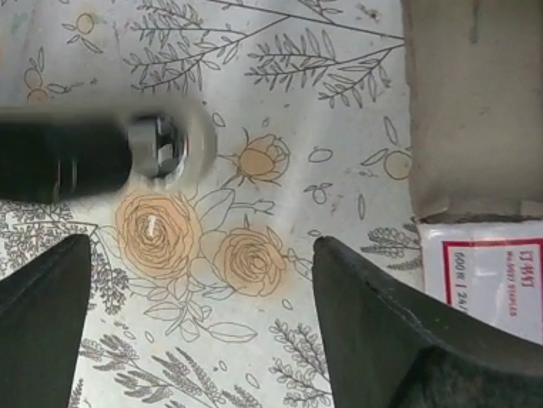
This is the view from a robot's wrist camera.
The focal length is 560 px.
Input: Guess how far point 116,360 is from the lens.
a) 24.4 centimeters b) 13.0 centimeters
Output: a
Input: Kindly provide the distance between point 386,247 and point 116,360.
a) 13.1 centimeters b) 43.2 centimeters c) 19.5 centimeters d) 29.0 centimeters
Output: a
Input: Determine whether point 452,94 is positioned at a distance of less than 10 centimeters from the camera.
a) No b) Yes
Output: a
